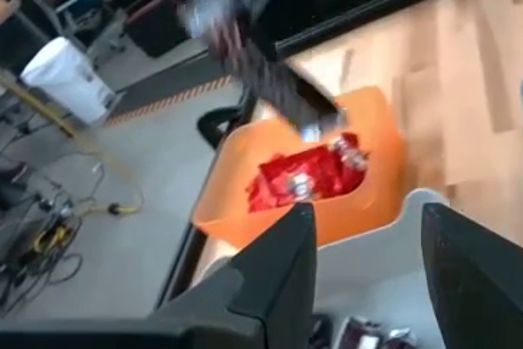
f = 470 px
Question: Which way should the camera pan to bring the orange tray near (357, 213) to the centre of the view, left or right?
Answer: right

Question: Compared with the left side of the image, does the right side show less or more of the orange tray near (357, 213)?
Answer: more

